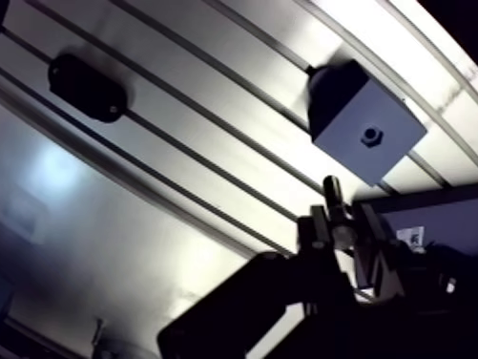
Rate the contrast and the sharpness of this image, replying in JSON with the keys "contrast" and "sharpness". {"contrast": "high", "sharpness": "slightly soft"}
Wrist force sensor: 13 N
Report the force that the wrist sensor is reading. The wrist sensor is reading a force of 13 N.
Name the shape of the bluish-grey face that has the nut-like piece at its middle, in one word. Square
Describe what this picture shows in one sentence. A dark gripper reaches over a grooved metallic surface that holds a bluish-grey block with a nut-like piece on it and a small black rounded part.
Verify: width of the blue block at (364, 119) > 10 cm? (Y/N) N
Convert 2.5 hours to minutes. 2.5 hours is 150 minutes.
